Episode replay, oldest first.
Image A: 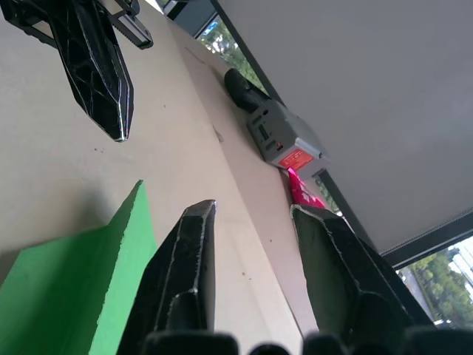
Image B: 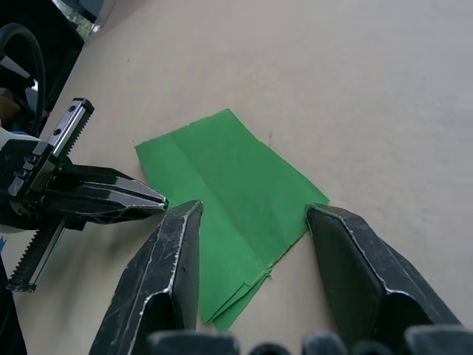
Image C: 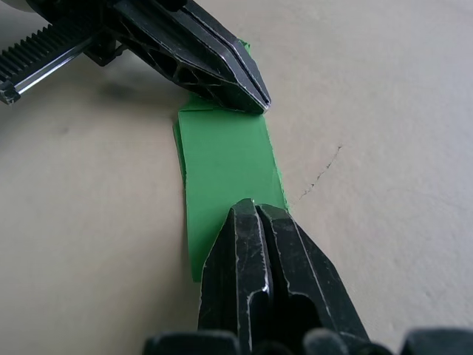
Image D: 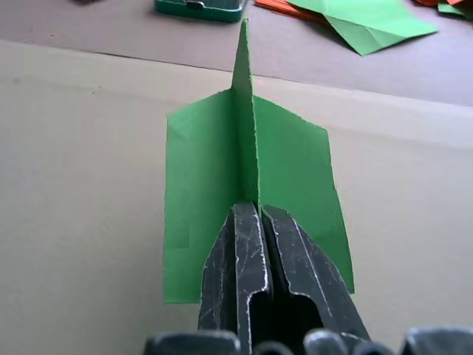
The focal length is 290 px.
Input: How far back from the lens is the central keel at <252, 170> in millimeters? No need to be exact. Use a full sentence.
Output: The central keel at <252, 170> has a depth from the camera of 103 millimeters.
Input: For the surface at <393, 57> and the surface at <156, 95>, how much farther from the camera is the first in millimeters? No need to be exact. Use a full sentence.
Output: Along the optical axis, the surface at <393, 57> is offset behind the surface at <156, 95> by 49 millimeters.
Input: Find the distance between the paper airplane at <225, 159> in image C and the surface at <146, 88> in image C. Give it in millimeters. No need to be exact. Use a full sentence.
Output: The segment joining the paper airplane at <225, 159> in image C and the surface at <146, 88> in image C has a length of 54 millimeters.
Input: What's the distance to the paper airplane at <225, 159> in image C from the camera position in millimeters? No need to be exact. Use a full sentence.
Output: From where the picture was taken, the paper airplane at <225, 159> in image C is about 116 millimeters away.
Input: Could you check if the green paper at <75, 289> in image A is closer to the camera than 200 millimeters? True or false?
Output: true
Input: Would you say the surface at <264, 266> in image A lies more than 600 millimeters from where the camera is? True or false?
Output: false
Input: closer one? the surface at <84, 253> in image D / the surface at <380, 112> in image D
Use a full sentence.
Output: The surface at <84, 253> in image D and the surface at <380, 112> in image D differ in depth, and the closer of them is the surface at <84, 253> in image D.
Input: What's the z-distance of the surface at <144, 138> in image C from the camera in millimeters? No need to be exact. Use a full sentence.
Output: By my estimate, the surface at <144, 138> in image C is 121 millimeters from the camera.
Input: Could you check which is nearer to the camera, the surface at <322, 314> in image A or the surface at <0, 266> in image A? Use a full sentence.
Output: Between the surface at <322, 314> in image A and the surface at <0, 266> in image A, the one that comes first in depth is the surface at <322, 314> in image A.
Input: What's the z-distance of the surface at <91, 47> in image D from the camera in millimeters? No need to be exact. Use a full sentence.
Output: The surface at <91, 47> in image D appears at a camera distance of 236 millimeters.
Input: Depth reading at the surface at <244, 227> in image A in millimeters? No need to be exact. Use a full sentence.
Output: Seen from the camera, the surface at <244, 227> in image A lies at a depth of 293 millimeters.
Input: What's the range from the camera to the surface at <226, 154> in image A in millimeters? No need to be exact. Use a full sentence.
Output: Looking through the camera, the surface at <226, 154> in image A is about 371 millimeters away.
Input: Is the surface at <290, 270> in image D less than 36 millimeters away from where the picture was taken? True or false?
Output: false
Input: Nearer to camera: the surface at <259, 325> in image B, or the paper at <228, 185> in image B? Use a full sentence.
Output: Checking the surface at <259, 325> in image B against the paper at <228, 185> in image B, the one with less depth is the surface at <259, 325> in image B.
